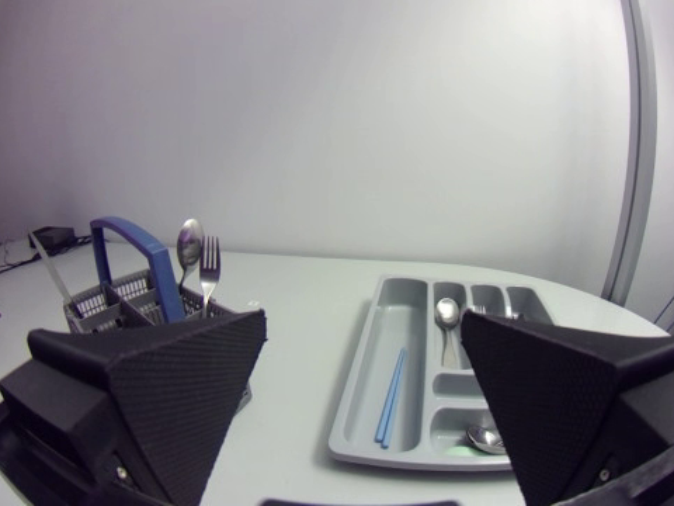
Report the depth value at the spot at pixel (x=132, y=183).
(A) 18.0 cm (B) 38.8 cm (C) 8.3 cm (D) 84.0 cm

(D) 84.0 cm

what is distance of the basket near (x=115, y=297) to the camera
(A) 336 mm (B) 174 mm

(A) 336 mm

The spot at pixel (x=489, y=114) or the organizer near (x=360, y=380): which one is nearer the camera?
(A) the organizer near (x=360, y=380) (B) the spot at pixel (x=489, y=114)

(A) the organizer near (x=360, y=380)

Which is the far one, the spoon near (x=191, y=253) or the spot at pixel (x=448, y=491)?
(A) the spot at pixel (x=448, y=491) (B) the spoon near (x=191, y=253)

(B) the spoon near (x=191, y=253)

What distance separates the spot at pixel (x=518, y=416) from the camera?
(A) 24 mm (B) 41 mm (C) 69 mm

(C) 69 mm

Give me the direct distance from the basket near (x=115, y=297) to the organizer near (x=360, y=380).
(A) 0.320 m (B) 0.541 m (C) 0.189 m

(A) 0.320 m

